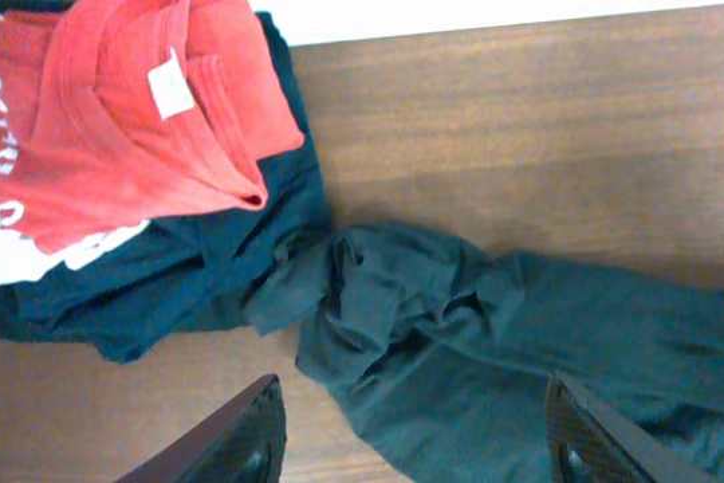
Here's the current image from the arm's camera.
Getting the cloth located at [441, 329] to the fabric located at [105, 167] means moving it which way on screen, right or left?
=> Left
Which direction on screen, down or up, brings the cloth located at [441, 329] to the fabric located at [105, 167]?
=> Up
